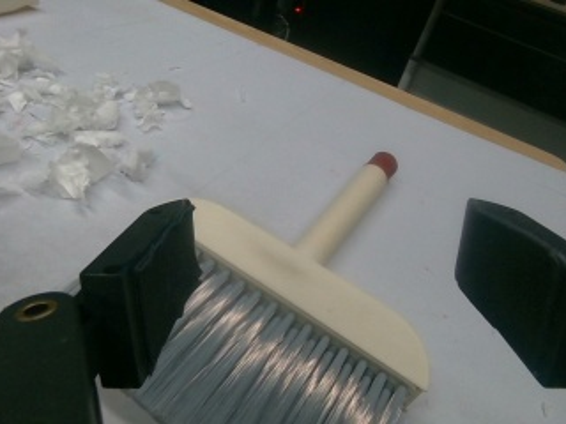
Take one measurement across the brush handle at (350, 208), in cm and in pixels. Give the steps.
Physical size ~ 2.1 cm
Endpoints: (337, 197), (360, 216)
Size in the image = sqrt((360 - 337)**2 + (216 - 197)**2) = 30 px
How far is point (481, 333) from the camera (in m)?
0.220
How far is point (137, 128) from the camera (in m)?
0.292
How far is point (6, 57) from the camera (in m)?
0.298
